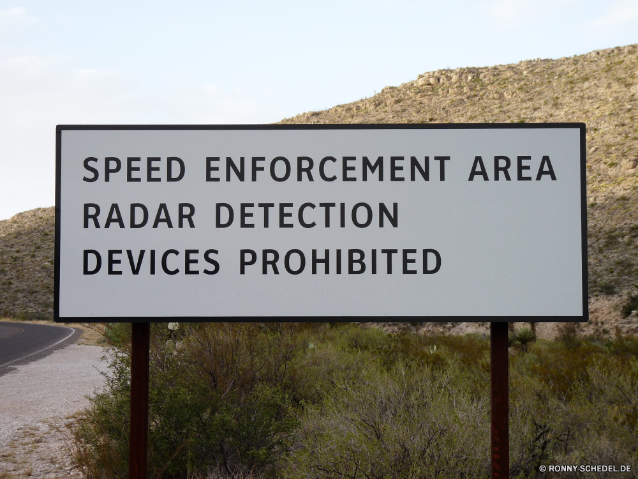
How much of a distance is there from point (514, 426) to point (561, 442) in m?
0.64

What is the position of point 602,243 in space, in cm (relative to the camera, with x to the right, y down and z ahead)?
(1661, 21, 2572)

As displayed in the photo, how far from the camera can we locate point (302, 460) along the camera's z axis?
3.94m

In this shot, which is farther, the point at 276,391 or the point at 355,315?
the point at 276,391

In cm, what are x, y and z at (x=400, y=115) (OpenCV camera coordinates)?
(946, -1436, 5106)

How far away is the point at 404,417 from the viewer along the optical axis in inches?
181

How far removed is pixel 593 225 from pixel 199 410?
2947cm

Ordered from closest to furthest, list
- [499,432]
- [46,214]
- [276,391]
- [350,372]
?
[499,432], [276,391], [350,372], [46,214]

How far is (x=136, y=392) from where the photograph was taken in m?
3.11

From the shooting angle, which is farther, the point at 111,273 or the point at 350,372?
the point at 350,372

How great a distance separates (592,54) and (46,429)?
5749 cm

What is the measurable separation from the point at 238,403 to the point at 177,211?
3253 millimetres

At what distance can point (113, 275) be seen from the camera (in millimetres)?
3133

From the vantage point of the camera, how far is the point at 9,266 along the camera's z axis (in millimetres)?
54281

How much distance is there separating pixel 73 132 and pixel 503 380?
3.55 meters

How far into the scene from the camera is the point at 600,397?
19.8 feet

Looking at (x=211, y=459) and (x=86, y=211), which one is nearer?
(x=86, y=211)

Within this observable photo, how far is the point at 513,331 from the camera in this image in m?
13.8

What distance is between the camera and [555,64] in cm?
4988

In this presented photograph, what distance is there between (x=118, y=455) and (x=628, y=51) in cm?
5472

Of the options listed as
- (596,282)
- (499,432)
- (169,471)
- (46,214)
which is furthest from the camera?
(46,214)

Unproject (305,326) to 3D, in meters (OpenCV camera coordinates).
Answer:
(-0.40, 2.68, 13.51)

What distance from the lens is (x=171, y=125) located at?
3.22m
